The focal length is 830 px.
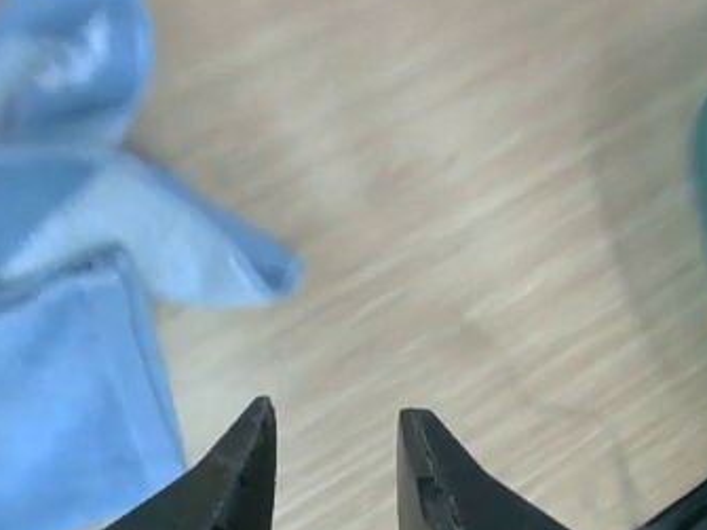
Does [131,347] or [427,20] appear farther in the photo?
[427,20]

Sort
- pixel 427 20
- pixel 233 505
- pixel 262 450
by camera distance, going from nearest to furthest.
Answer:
1. pixel 233 505
2. pixel 262 450
3. pixel 427 20

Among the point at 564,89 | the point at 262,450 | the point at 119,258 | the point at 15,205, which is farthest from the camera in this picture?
the point at 564,89

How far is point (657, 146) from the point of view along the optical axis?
460mm

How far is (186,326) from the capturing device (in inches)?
15.09

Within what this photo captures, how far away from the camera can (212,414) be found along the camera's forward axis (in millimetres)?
391

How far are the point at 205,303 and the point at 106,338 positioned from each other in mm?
45

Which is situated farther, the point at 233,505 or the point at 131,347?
the point at 131,347

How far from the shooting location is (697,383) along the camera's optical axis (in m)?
0.48

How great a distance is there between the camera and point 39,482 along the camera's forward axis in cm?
35.3

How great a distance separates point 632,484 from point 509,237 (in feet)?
0.56

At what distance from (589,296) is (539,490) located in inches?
4.40

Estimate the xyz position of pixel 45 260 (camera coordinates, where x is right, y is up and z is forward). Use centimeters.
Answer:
(-12.2, 0.1, 33.0)

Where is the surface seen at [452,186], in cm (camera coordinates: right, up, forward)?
(5.0, 3.9, 42.1)

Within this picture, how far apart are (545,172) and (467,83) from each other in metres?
0.06

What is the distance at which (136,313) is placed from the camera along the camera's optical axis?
0.36 m

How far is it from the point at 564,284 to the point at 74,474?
0.27 m

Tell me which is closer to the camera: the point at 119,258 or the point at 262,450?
the point at 262,450

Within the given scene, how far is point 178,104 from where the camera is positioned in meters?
0.37

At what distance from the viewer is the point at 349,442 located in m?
0.41

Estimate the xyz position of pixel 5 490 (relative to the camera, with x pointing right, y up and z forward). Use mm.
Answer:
(-147, -96, 345)

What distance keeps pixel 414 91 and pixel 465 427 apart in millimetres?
175

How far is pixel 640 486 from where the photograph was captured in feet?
1.57
